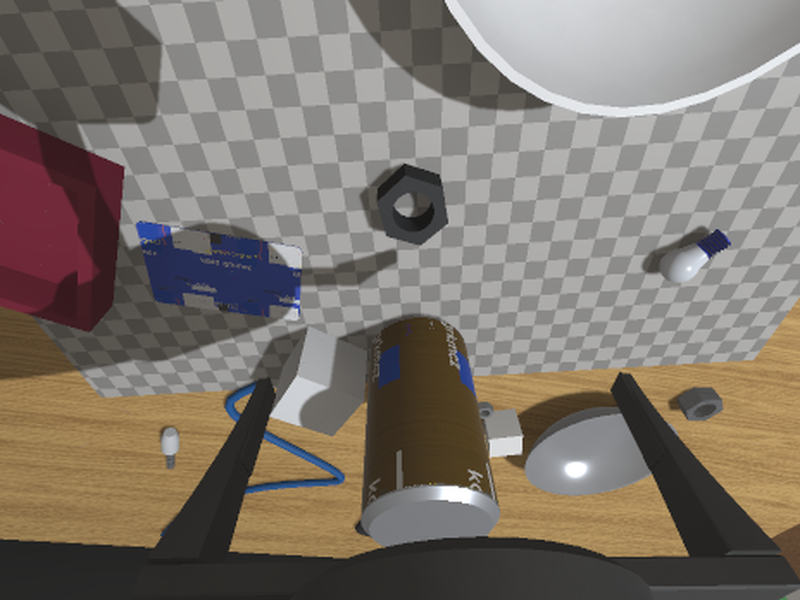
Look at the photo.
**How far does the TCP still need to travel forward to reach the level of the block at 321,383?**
Approx. 3.0 inches.

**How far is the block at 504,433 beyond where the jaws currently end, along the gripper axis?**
3.9 inches in the pointing direction.

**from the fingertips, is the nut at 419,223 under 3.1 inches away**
No

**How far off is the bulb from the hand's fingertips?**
7.2 inches in a straight line.

